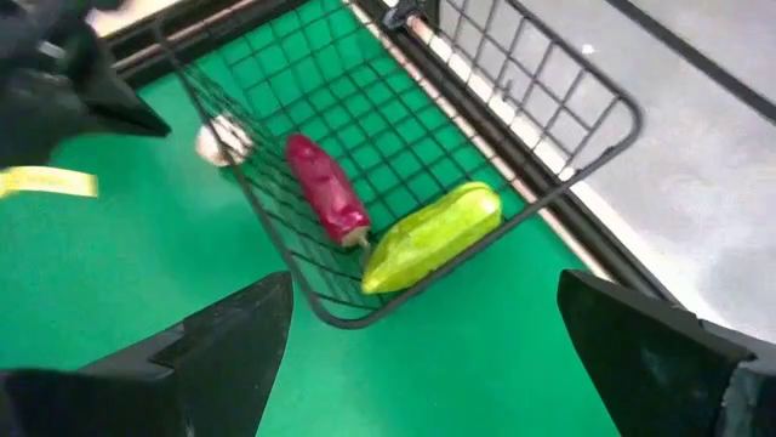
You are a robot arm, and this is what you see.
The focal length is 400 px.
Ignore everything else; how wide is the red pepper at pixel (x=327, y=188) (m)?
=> The red pepper at pixel (x=327, y=188): about 0.038 m.
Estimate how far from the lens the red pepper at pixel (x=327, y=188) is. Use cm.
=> Estimated at 33.1 cm.
